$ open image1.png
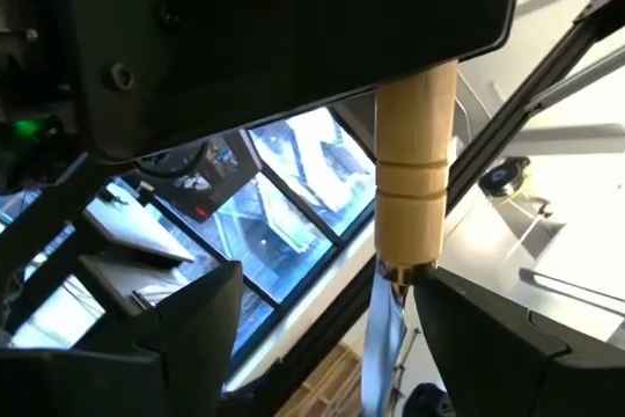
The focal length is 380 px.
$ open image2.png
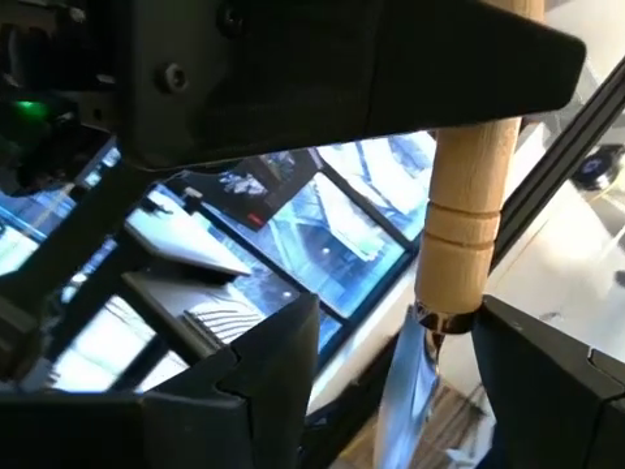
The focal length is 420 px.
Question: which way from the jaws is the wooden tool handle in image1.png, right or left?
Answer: right

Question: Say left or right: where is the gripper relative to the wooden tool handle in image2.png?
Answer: left

